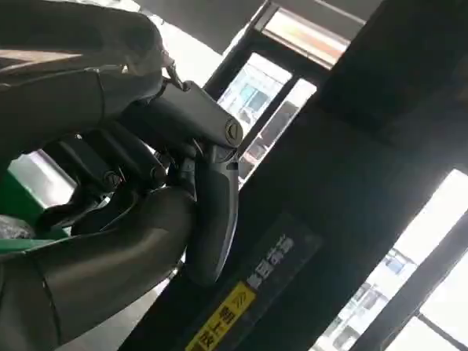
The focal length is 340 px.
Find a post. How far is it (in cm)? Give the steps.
Pixel: (351, 197)
Opposite edges: (272, 147), (393, 244)
Size in pixels = √((393 − 272)² + (244 − 147)²) = 155 px
Actual size ≈ 17.2 cm
Distance = focal length × actual size ÷ size in pixels = 340 × 17.2 ÷ 155 = 37.7 cm
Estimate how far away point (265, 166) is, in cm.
40.8
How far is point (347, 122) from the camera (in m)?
0.393
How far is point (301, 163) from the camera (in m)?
0.398
